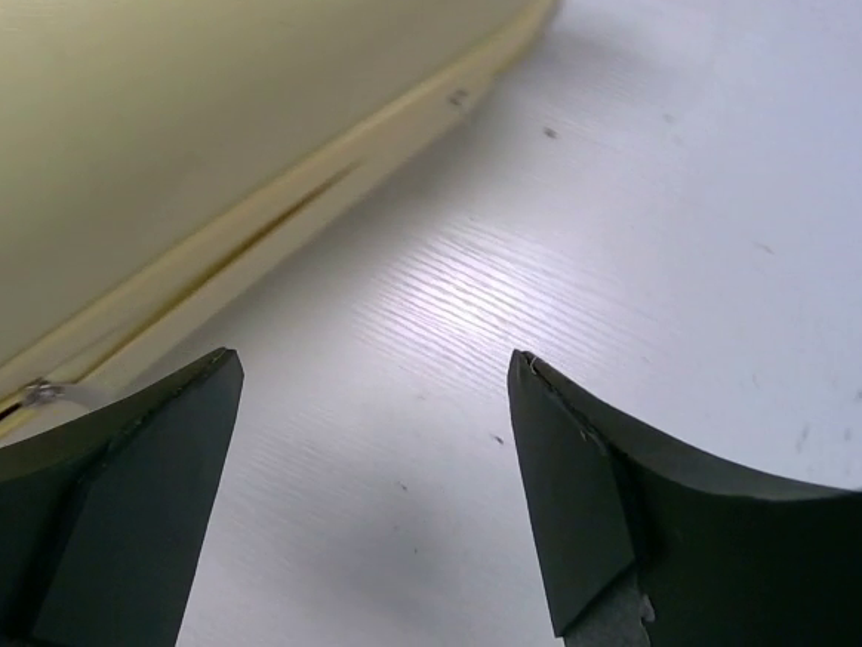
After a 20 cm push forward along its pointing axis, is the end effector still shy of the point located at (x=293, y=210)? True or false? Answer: False
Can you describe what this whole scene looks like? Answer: Two dark gripper fingers reach in from the lower left and lower right over a pale, shiny surface with small dark marks and a bright glare. A cream or yellowish object with a long narrow gap along its edge fills the upper left.
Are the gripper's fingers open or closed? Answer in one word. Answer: Open
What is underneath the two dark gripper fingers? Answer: A pale, shiny surface
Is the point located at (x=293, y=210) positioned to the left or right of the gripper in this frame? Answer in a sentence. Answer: The point located at (x=293, y=210) is positioned to the gripper's left.
